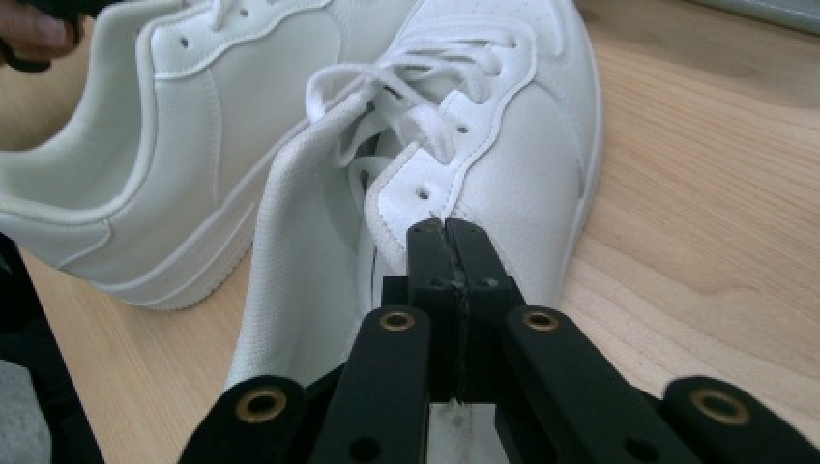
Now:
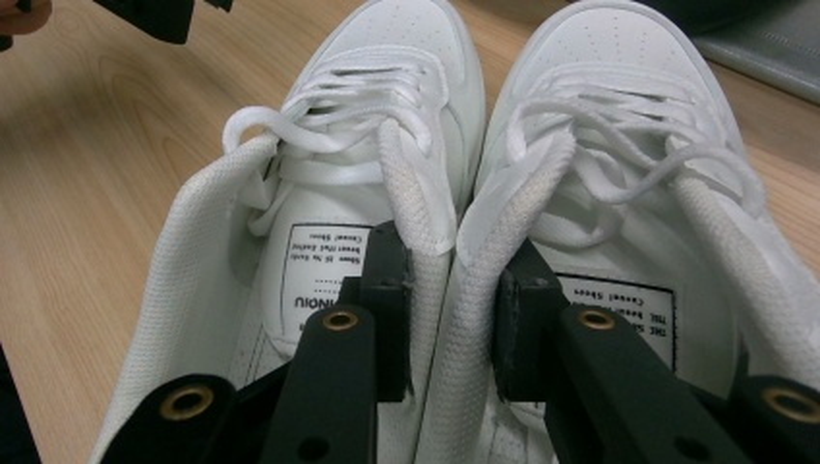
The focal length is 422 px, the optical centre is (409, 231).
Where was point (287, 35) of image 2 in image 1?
hidden
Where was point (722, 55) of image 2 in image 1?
out of view
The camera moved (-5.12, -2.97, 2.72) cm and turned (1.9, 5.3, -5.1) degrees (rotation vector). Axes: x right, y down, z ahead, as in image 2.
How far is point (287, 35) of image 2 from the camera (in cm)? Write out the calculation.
Match in image 1: hidden, so can't triangulate
Estimated depth ≈ 29.5 cm
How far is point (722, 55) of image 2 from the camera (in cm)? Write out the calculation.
Match in image 1: out of view, so can't triangulate
Estimated depth ≈ 22.3 cm
